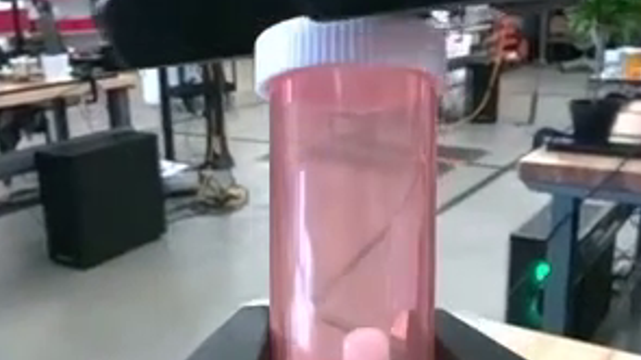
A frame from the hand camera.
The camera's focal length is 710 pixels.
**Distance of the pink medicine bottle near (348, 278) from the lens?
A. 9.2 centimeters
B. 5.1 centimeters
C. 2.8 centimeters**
A

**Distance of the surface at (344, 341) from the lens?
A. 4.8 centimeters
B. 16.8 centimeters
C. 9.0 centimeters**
C

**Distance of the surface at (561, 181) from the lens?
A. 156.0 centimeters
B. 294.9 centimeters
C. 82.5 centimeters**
A

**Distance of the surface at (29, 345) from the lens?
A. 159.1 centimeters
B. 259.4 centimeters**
B

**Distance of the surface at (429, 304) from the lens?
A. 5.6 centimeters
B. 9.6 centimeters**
B

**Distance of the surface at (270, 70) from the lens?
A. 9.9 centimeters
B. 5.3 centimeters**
A

